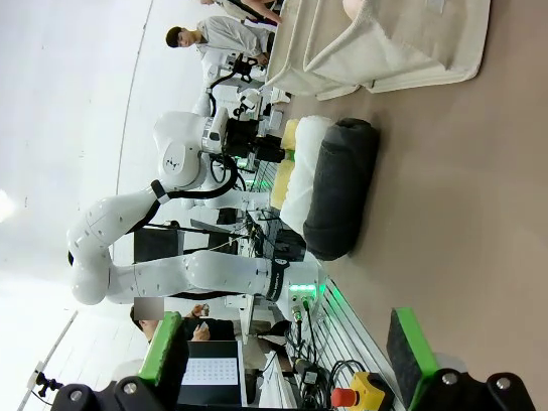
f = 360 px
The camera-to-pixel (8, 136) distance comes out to 12.1 ft.
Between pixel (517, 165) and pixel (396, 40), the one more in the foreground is pixel (517, 165).
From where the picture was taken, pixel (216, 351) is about 4.4 ft away.
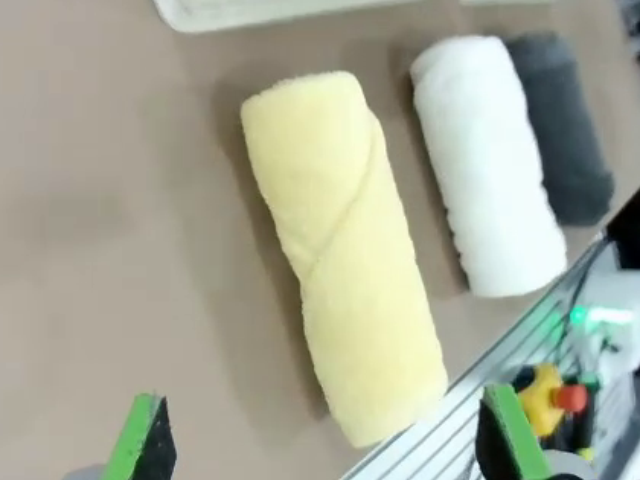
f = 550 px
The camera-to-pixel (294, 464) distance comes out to 1.1 ft.
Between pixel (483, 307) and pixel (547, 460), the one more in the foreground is pixel (547, 460).
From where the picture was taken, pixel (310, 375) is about 1.2 ft away.
